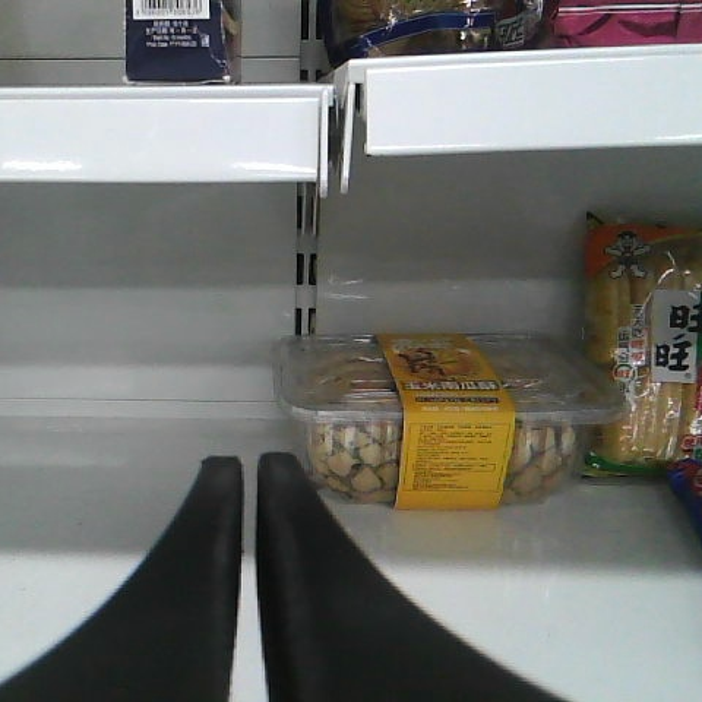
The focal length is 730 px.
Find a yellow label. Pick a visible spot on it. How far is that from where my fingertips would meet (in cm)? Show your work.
Where the fingertips would meet: at (246, 506), depth ≈ 12.0 cm
Yellow label: at (443, 419), depth ≈ 48.3 cm
Ahead = object depth - fingertip depth = 48.3 - 12.0 = 36.3 cm
Right of the fingertips ≈ 13.1 cm
Down from the fingertips ≈ 3.2 cm
Straight-line distance = √(ahead² + right² + down²) = √(36.3² + 13.1² + 3.2²) = 38.7 cm
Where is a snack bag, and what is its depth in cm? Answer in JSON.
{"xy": [647, 351], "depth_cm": 55.4}
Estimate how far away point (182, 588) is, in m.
0.078
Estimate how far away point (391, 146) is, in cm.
23.4
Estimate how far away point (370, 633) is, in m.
0.069
